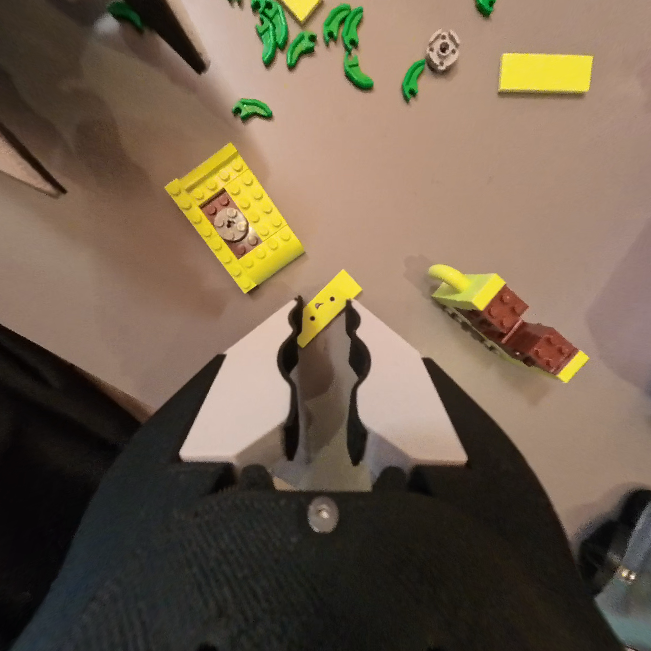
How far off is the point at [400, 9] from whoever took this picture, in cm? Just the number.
13.5
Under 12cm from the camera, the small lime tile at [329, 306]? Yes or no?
No.
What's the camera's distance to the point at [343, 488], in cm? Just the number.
17.7
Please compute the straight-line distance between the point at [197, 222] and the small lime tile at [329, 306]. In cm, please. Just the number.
8.1
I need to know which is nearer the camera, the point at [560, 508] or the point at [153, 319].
point at [153, 319]
